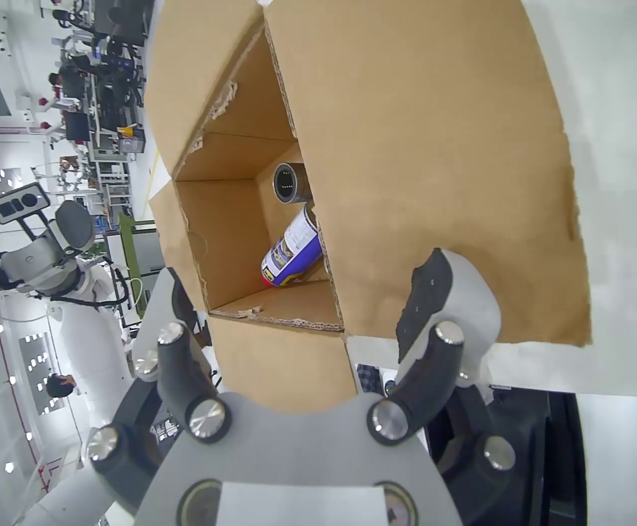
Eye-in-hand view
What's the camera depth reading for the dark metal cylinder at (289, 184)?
Looks like 31.7 cm.
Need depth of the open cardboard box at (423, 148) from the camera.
I'd say 11.7 cm.
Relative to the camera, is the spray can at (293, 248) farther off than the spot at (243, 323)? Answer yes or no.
yes
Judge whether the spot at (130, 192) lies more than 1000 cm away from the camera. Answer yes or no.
no
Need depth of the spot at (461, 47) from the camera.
It's roughly 9.6 cm from the lens.
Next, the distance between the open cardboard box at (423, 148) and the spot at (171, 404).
Just about 14.2 cm.
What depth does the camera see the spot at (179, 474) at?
Its depth is about 4.9 cm.
